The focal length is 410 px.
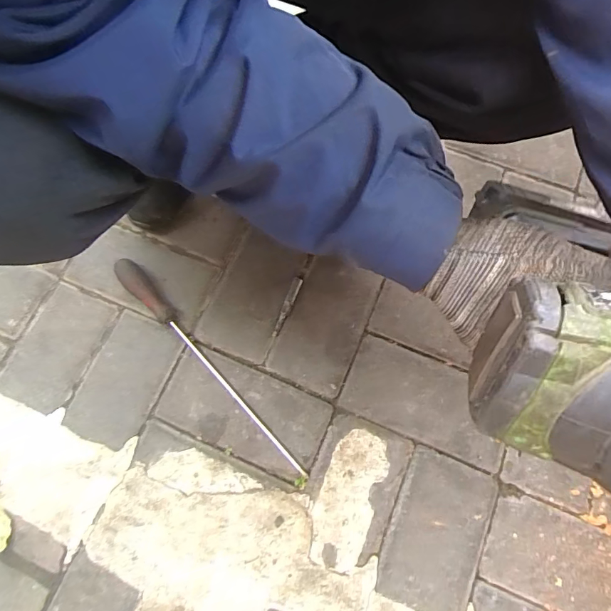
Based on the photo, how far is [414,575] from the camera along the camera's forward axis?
0.436 metres

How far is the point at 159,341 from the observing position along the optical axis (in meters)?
0.530

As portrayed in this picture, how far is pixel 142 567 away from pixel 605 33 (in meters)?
0.561

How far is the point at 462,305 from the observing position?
0.217 meters

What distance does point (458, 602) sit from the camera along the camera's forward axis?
1.410 feet

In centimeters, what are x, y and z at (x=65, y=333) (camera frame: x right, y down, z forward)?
(-31.2, 3.7, 53.9)

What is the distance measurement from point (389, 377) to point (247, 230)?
0.272 metres

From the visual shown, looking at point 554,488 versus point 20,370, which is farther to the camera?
point 20,370

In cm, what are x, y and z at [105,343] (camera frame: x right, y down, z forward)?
(-25.8, 4.9, 53.6)

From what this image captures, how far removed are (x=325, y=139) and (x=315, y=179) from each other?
19 millimetres

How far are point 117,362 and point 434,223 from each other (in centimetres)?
45.5

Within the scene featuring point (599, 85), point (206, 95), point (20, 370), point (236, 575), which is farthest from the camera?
point (20, 370)

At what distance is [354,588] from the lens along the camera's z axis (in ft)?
1.424

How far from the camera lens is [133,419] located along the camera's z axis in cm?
50.0

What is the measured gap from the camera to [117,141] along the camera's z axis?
0.703 ft

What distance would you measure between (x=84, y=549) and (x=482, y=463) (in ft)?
1.489

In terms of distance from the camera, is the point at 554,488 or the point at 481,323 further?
the point at 554,488

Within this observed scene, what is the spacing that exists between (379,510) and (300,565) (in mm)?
103

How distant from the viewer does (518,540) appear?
45.1 cm

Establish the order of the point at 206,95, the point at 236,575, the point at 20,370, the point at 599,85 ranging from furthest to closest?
the point at 20,370 > the point at 236,575 > the point at 206,95 > the point at 599,85

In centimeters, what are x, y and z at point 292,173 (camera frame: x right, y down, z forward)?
(-0.7, -6.7, 21.0)

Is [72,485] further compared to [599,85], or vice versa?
[72,485]

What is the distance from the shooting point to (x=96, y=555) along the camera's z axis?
0.449 metres
